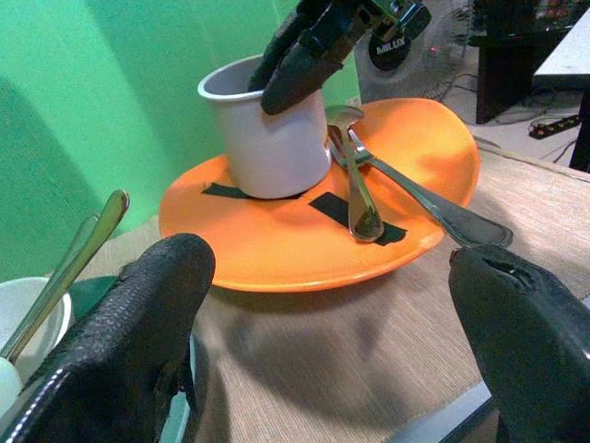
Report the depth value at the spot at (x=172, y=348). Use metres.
~0.077m.
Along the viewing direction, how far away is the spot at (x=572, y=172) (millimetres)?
~287mm.
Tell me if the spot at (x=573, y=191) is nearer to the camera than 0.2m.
No.
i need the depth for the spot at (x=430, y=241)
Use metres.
~0.169m.
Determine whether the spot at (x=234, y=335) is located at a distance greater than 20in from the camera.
No.
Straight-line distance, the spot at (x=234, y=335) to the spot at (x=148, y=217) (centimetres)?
~20.1cm.
